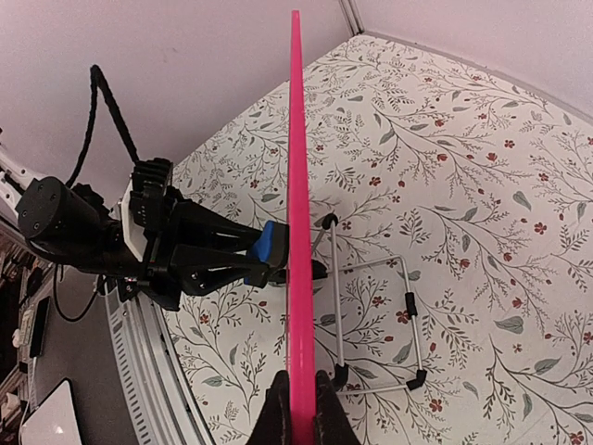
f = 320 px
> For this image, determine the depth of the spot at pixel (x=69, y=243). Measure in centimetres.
21.7 centimetres
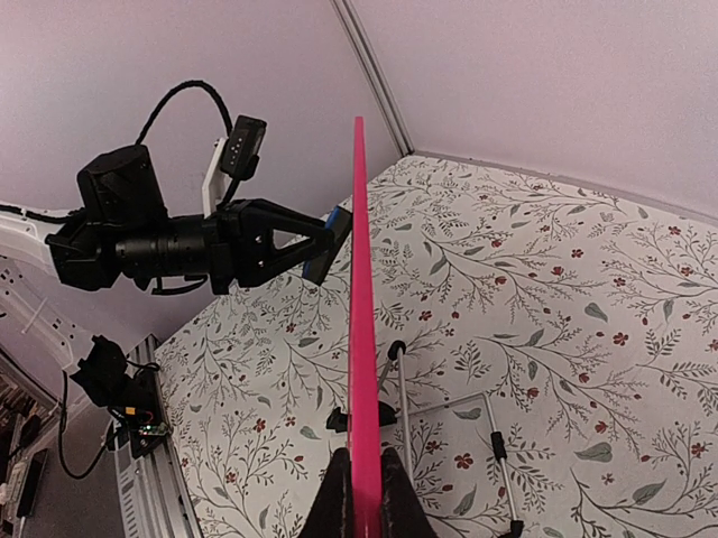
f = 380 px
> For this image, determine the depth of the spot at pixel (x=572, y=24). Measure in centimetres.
38.5 centimetres
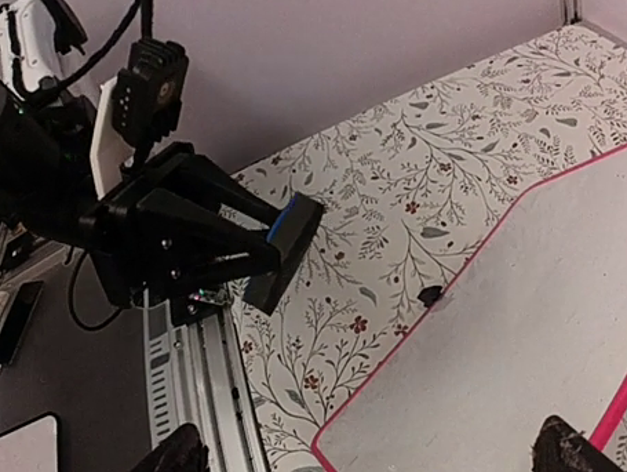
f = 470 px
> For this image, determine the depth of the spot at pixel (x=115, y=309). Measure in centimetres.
62.8 centimetres
